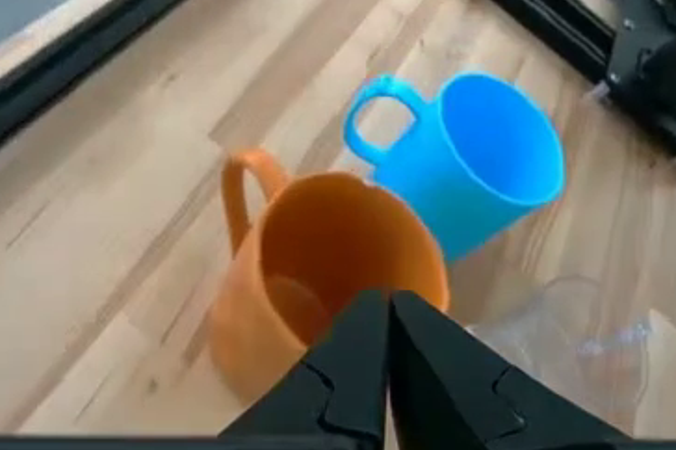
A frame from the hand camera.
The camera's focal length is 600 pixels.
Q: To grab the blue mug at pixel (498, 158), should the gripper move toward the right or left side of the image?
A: Right
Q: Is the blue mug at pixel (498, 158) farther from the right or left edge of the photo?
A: Left
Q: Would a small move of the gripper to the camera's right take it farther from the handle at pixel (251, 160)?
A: Yes
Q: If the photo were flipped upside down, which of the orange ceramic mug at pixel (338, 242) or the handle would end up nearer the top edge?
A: The orange ceramic mug
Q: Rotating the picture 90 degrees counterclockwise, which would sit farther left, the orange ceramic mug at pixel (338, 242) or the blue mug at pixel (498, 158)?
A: The blue mug
